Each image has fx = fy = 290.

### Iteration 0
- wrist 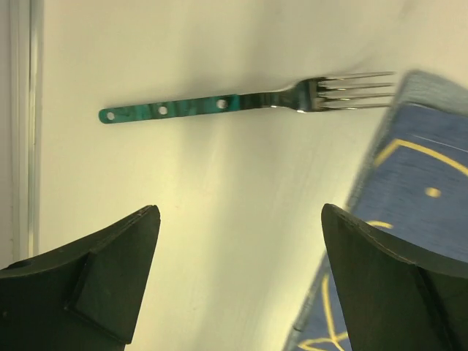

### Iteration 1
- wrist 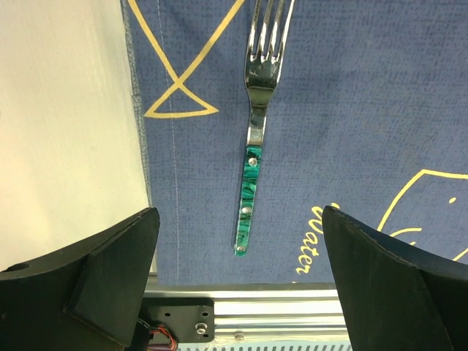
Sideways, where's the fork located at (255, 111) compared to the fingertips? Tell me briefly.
0.4 in to the right to line up with the fork located at (255, 111).
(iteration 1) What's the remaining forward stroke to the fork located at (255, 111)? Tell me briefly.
About 3.2 in, forward only.
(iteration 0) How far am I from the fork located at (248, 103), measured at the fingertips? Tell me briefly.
roughly 3.7 in
